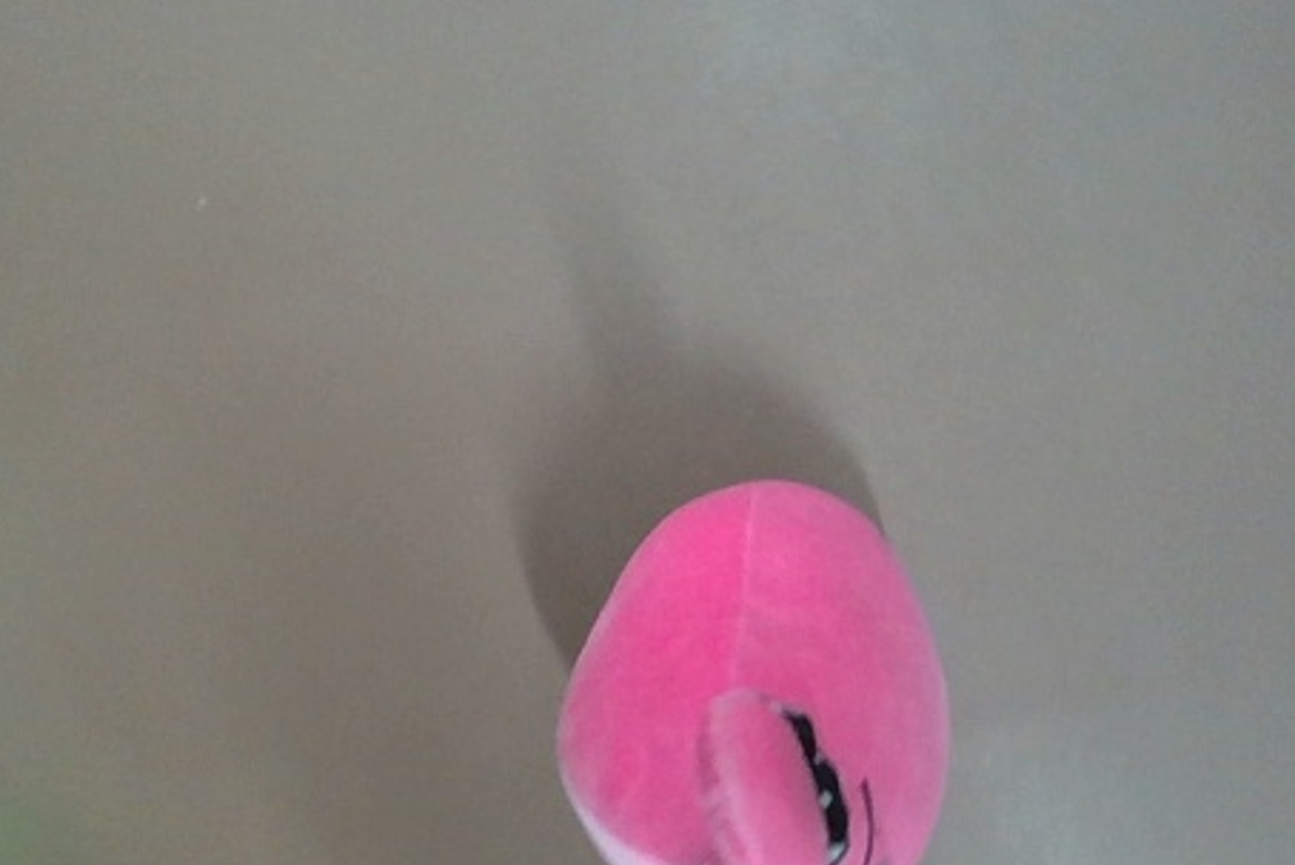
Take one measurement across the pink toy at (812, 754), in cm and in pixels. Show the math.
True size: about 13.9 cm
Opposite edges: (604, 855), (946, 690)
Apparent size = sqrt((946 - 604)^2 + (855 - 690)^2) = 380 px
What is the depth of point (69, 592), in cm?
54.9
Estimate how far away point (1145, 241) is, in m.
0.406
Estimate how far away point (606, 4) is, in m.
0.422
